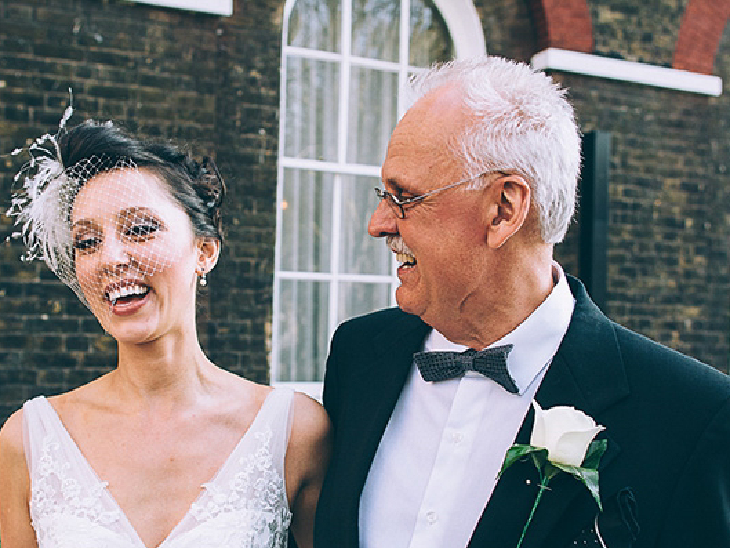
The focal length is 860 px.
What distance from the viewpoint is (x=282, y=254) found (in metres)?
6.05

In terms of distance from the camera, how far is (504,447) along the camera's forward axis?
5.88 feet

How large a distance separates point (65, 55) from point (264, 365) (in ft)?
7.34

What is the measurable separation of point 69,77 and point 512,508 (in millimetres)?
4279

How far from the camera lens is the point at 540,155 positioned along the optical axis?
181 centimetres

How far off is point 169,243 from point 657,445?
1157 mm

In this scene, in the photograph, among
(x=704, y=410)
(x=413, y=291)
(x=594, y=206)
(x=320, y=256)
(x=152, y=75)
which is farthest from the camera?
(x=320, y=256)

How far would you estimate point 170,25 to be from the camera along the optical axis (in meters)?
5.31

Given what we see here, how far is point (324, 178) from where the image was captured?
20.5ft

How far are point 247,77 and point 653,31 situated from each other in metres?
3.30

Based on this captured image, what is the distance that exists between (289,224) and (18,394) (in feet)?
7.15

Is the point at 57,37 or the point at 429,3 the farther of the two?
the point at 429,3

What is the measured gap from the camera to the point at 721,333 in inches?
280

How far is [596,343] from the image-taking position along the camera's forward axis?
1.81 meters

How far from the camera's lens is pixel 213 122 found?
17.7 ft

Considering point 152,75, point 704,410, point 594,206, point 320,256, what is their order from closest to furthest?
point 704,410, point 594,206, point 152,75, point 320,256

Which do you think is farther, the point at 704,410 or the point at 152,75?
the point at 152,75

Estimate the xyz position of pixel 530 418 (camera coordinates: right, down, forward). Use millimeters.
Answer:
(338, 298, 1763)

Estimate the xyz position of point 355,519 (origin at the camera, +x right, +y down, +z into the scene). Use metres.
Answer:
(-0.02, 0.52, 1.80)

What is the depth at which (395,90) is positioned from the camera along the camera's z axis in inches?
257

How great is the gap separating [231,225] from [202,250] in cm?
329

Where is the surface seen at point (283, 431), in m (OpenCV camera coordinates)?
(-0.21, 0.40, 2.17)
